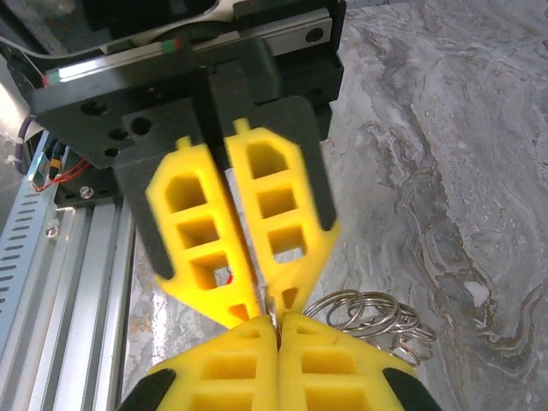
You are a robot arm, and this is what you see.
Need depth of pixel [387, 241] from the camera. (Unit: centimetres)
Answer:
Approximately 31.0 centimetres.
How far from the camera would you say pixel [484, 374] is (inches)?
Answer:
Roughly 9.5 inches from the viewpoint.
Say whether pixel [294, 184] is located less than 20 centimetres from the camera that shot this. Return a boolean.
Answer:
true
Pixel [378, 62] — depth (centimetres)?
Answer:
Around 48.3 centimetres.
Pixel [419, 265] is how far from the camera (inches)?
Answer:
That's 11.6 inches.
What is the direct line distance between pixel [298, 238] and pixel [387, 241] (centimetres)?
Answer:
Straight line: 22.9 centimetres.
